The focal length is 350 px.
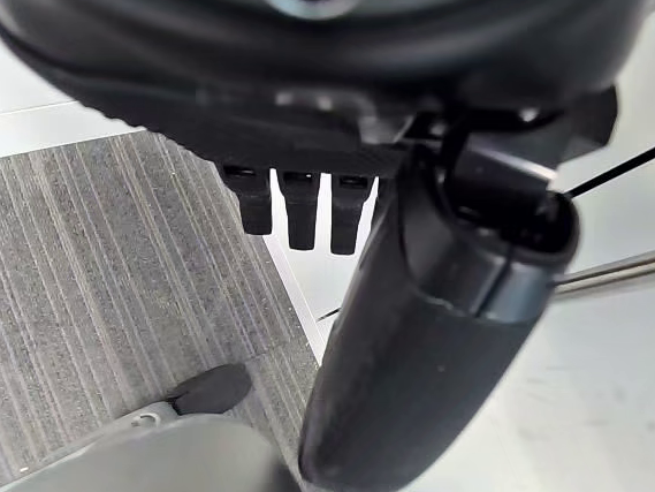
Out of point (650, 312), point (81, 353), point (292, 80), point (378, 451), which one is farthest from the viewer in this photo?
point (81, 353)

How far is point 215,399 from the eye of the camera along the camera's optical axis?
1.889 ft

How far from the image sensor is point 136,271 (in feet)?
1.938

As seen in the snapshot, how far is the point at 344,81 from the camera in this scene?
0.162ft

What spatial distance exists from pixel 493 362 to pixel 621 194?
0.302ft

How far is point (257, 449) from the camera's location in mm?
126

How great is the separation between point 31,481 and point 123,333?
503mm

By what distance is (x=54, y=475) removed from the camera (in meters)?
0.114

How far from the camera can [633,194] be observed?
104 mm

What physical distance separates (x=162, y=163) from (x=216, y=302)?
0.861 feet

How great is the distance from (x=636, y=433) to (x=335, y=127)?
0.588 feet

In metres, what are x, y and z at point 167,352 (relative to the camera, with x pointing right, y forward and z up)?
(-0.252, 0.574, -0.168)

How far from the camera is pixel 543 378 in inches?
6.74

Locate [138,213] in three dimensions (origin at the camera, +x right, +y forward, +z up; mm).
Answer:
(-314, 618, 53)

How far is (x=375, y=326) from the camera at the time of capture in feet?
0.203

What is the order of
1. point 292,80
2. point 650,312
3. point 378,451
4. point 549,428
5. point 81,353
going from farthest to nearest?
point 81,353 → point 549,428 → point 650,312 → point 378,451 → point 292,80

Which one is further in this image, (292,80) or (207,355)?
(207,355)

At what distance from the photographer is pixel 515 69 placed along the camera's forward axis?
4.6 cm

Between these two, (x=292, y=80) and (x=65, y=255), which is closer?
(x=292, y=80)

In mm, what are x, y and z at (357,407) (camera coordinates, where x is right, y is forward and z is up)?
(6, 70, -33)

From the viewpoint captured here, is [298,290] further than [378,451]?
Yes

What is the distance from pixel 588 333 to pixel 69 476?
193 millimetres

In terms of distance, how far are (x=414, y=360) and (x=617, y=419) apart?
0.148m
